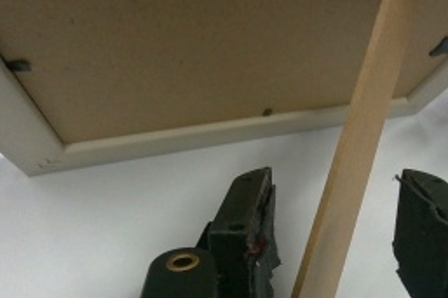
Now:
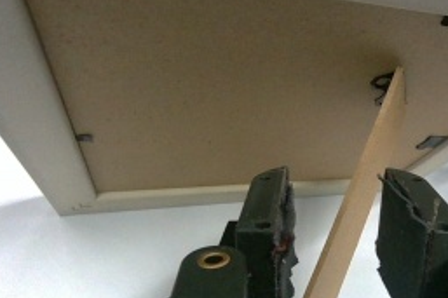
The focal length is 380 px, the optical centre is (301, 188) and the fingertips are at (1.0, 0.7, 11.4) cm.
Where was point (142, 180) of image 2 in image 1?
[111, 127]
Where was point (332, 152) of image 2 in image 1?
[330, 67]
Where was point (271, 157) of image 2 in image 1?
[258, 80]
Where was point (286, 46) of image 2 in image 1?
out of view
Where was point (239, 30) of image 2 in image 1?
out of view
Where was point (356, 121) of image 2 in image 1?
[357, 17]
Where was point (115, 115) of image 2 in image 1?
[48, 27]
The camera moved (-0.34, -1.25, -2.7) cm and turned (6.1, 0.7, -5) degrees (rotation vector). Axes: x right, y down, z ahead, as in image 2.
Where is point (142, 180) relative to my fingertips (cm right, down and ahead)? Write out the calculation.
Same point in image 1: (111, 127)
Lens distortion: small
With the camera's turn undone = (111, 127) rotated by (-6.1, -0.7, 5) degrees = (112, 151)
Disparity in x = 112 - 142 = -30 px
Pixels from centre = 112 - 301 = -189 px
Depth = (focal length * move right - pixels from centre * move ahead) / disparity = (380 * (-0.34) - (-189) * (-2.7)) / (-30) = (-129.2 - 510.3) / (-30) = -639.5 / (-30) = 21.3 cm
Right of the camera = (x - centre x) * depth / focal length = (142 - 301) * 21.3 / 380 = -8.9 cm
Down from the camera = (y - centre y) * depth / focal length = (180 - 188) * 21.3 / 380 = -0.4 cm
From the fingertips = (right, down, depth) - fingertips = (-8.9, -0.4, 21.3) - (1.0, 0.7, 11.4) = (-9.9, -1.1, 9.9) cm
Would closing now pinch that exact spot? no
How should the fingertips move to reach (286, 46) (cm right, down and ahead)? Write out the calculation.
Same point in image 1: out of view, so can't triangulate
Estimated depth: about 13.4 cm
Right of the camera = (x - centre x) * depth / focal length = (286 - 301) * 13.4 / 380 = -0.5 cm
Down from the camera = (y - centre y) * depth / focal length = (46 - 188) * 13.4 / 380 = -5.0 cm
From the fingertips = (right, down, depth) - fingertips = (-0.5, -5.0, 13.4) - (1.0, 0.7, 11.4) = (-1.5, -5.7, 2.0) cm
Would closing now pinch that exact spot? no
